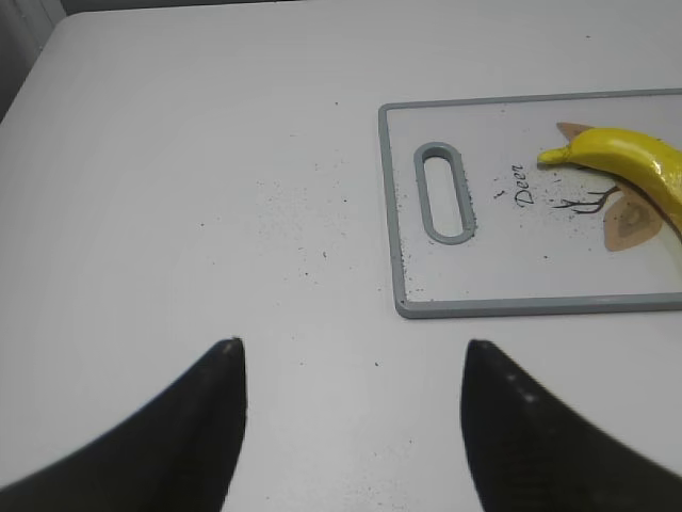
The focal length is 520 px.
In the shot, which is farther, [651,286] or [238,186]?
[238,186]

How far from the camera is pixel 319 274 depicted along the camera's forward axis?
1.299 ft

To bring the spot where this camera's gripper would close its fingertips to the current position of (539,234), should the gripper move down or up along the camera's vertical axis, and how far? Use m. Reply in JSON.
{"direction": "up", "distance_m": 0.037}

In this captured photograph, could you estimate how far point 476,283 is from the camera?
1.245 feet

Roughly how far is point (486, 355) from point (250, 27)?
22.33 inches

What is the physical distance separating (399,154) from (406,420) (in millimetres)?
232

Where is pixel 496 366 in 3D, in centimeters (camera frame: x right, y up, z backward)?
(3.2, -2.7, -11.0)

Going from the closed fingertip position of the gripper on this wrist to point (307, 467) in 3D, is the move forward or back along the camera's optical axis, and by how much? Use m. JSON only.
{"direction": "forward", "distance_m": 0.195}

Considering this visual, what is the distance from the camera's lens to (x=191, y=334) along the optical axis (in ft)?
1.215

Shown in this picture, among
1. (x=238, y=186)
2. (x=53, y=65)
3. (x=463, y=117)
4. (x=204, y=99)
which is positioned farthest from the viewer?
(x=53, y=65)

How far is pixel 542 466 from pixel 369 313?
0.284m

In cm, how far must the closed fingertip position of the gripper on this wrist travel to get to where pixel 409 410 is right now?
22.8

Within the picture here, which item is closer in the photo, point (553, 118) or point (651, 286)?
point (651, 286)

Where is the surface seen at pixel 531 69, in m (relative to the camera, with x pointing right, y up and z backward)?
(0.188, 0.171, -0.529)

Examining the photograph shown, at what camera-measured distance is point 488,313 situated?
368mm

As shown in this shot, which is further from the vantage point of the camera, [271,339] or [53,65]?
[53,65]

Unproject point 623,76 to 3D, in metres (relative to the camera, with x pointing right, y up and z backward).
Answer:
(0.274, 0.160, -0.517)

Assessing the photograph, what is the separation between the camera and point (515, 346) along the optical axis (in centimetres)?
35.5

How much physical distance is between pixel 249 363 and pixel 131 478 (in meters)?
0.288

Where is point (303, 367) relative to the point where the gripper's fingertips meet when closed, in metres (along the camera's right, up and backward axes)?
(-0.030, -0.053, -0.232)

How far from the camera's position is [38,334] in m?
0.376

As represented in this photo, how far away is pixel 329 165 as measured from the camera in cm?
46.4

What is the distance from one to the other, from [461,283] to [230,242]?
0.598 feet

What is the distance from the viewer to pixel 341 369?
1.149 ft

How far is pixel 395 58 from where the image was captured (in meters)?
0.551

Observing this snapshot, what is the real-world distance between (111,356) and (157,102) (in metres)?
0.273

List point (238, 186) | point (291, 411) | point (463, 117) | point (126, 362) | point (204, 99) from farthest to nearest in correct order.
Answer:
point (204, 99), point (463, 117), point (238, 186), point (126, 362), point (291, 411)
